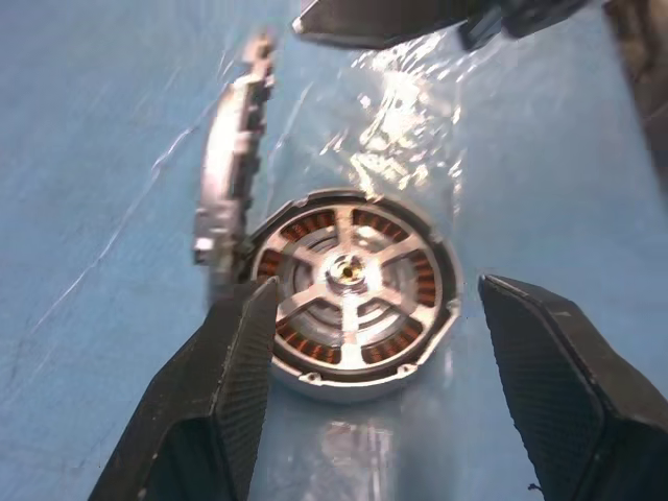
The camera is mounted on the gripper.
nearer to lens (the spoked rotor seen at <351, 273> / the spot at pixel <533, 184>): The spoked rotor seen at <351, 273>
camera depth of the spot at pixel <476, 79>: 30.0 centimetres
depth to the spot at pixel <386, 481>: 15.7 centimetres
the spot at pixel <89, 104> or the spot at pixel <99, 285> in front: The spot at pixel <99, 285>
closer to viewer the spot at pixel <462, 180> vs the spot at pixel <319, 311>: The spot at pixel <319, 311>
